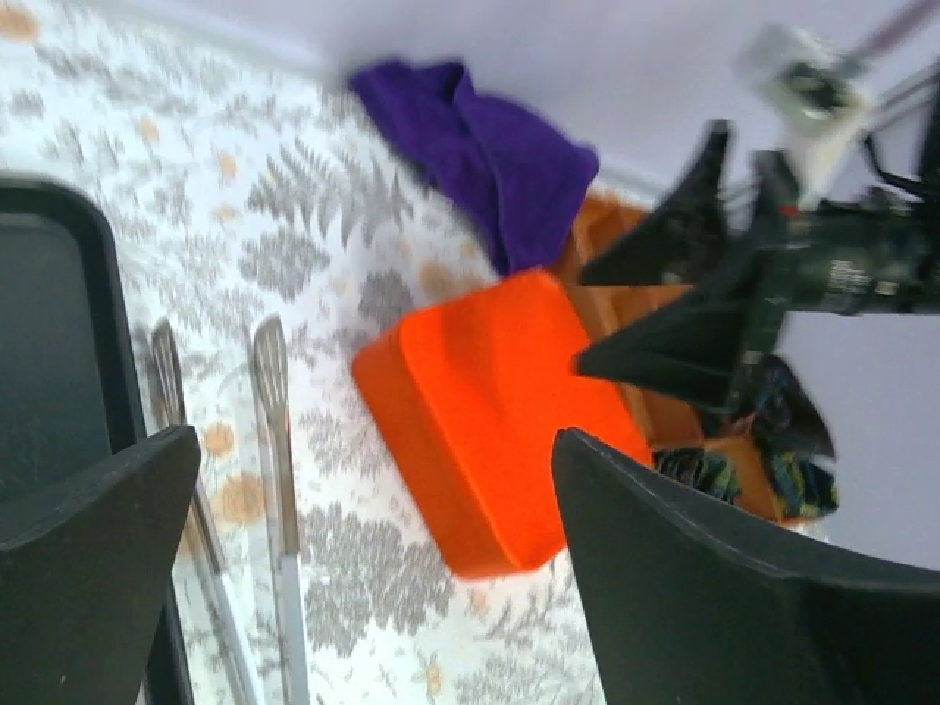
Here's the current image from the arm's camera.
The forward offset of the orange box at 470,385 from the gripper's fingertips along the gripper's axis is 7.0 inches.
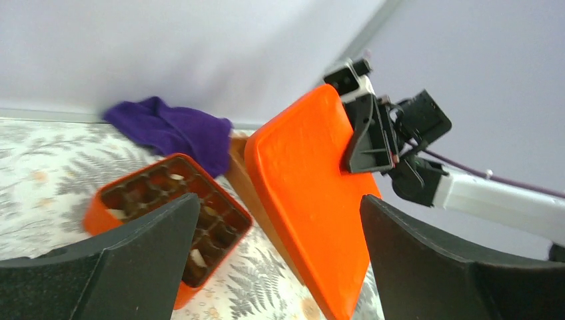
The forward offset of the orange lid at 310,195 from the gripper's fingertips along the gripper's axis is 2.3 inches.
